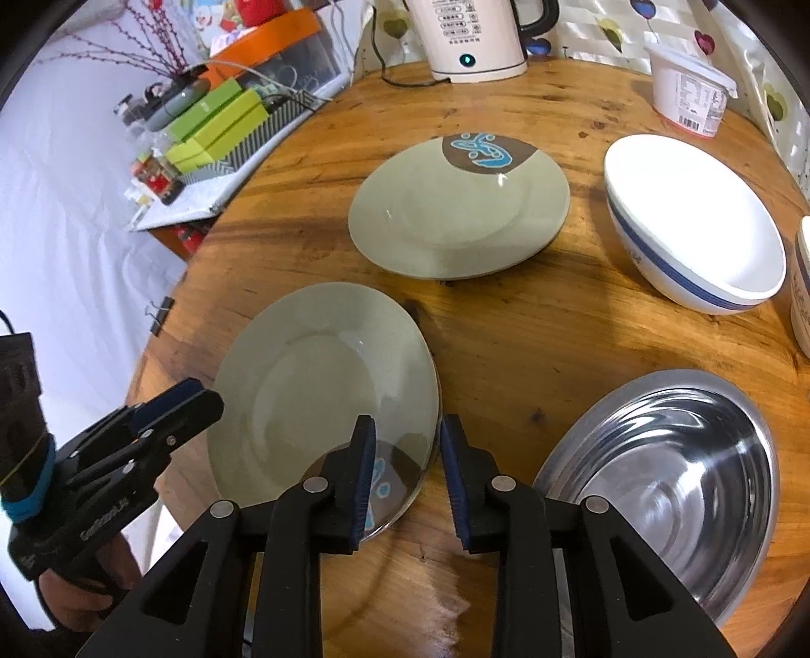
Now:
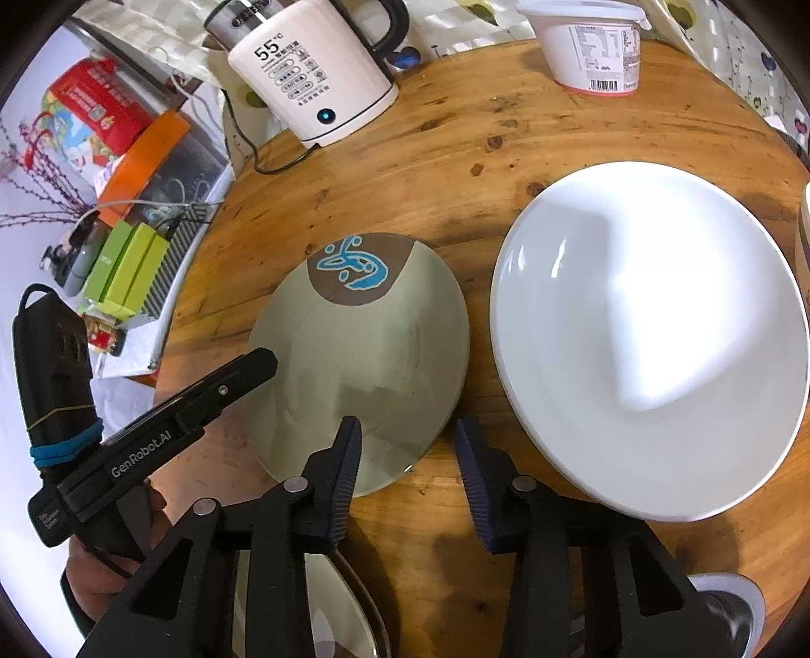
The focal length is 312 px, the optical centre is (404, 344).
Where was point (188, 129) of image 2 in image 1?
[317, 30]
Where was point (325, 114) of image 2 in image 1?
[467, 58]
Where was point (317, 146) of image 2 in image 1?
[447, 80]
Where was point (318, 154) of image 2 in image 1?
[447, 86]
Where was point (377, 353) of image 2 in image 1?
[491, 203]
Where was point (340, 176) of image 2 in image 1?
[469, 104]
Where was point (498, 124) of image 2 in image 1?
[603, 116]
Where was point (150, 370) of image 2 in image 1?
[210, 212]
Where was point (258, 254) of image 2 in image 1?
[378, 134]
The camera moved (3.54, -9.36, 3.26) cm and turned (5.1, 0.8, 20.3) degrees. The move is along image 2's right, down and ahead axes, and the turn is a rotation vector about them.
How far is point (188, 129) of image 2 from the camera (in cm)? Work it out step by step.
Same point in image 1: (317, 30)
Lens distortion: too large to triangulate
Depth by eye ~ 41.3 cm
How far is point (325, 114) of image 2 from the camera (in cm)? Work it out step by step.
Same point in image 1: (467, 58)
Lens distortion: too large to triangulate
Depth by eye ~ 26.6 cm
